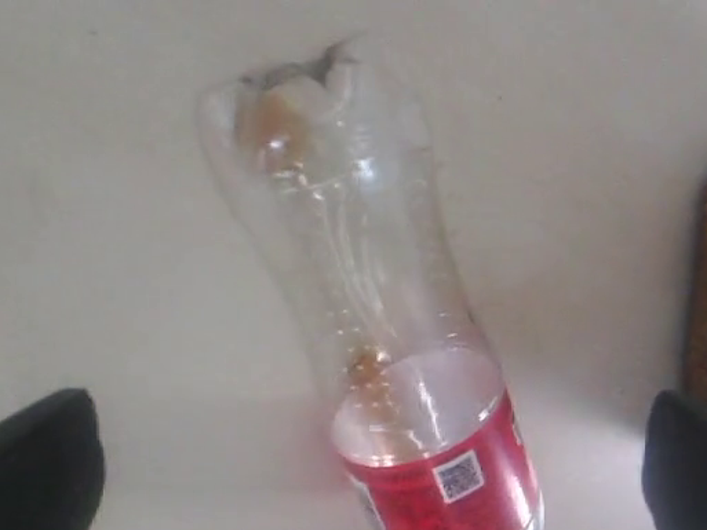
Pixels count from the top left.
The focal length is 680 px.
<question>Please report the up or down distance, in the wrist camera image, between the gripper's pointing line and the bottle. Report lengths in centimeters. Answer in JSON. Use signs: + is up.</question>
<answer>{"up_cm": 3.8}</answer>
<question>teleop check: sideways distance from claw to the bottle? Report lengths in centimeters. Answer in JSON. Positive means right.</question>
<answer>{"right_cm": -2.8}</answer>
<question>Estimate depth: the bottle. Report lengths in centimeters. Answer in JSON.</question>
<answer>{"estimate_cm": 24.5}</answer>
